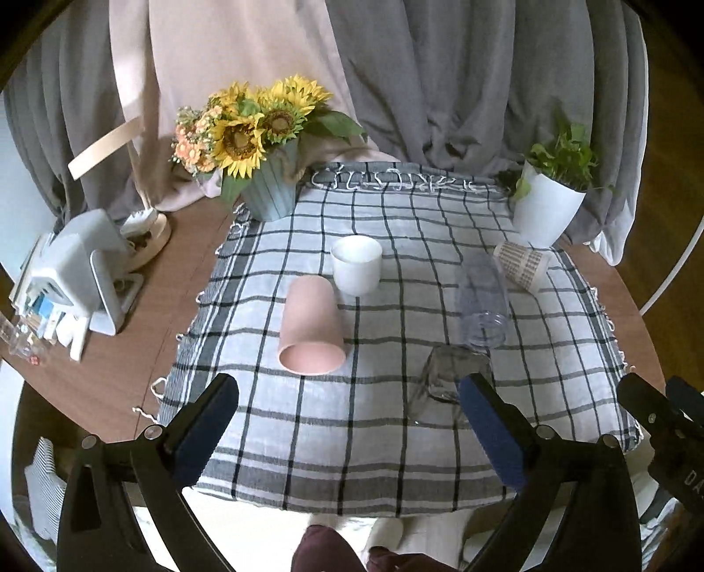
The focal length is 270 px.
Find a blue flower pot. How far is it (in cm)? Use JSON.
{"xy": [269, 195], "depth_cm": 46.3}
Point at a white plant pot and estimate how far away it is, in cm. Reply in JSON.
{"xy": [544, 213], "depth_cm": 39.9}
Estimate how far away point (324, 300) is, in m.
0.316
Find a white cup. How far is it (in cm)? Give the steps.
Pixel: (355, 253)
Edge pixels: (353, 295), (357, 235)
Span in pixels = sqrt((357 - 353)**2 + (295 - 235)**2) = 60 px
Real span ~ 8.6 cm
Distance = focal length * real span / span in pixels = 270 * 8.6 / 60 = 38.7 cm
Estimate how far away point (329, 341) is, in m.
0.273
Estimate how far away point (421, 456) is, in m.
0.250
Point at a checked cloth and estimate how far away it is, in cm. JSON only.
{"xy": [326, 443], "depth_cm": 26.4}
